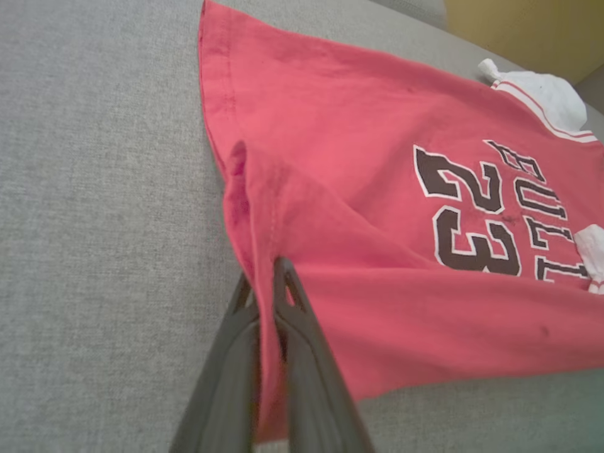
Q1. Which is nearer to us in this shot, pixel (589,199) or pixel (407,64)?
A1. Should be pixel (407,64).

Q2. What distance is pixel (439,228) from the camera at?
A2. 0.201 meters or so.

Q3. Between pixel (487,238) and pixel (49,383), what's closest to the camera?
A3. Pixel (49,383) is the nearer one.

